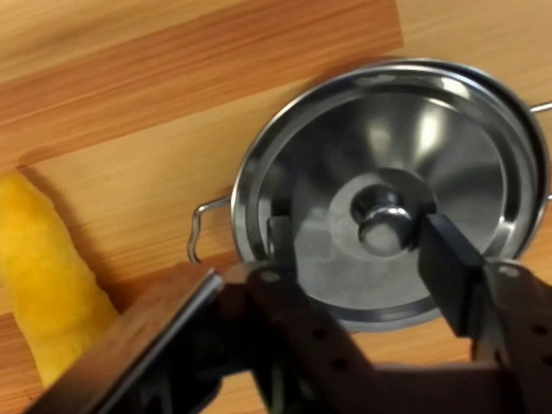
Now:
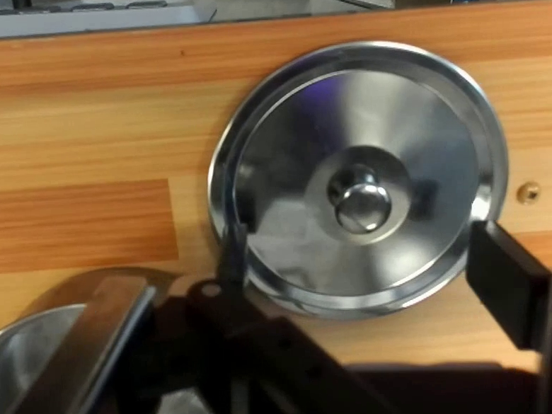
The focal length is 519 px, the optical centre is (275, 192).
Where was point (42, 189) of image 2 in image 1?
[272, 3]
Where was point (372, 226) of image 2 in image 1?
moved
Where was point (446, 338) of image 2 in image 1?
out of view
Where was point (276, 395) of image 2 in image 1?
on the gripper
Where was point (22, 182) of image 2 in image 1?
out of view
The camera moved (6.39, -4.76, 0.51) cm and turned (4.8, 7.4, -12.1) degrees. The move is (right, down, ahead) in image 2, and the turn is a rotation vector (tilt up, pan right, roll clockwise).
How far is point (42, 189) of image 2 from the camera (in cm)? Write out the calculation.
In image 1: (272, 3)
Lens distortion: small
Corrected for the turn = (272, 3) rotated by (-4.8, -7.4, 12.1) degrees = (240, 46)
Parallax in x = 240 - 42 = 198 px
Pixels from centre = 240 - 275 = -35 px
Depth = (focal length * move right - pixels from centre * move ahead) / parallax = (519 * 6.39 - (-35) * 0.51) / 198 = (3316.41 - (-17.85)) / 198 = 3334.26 / 198 = 16.8 cm
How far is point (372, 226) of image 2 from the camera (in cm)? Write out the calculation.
In image 1: it moved, so can't triangulate
Estimated depth ~ 16.4 cm
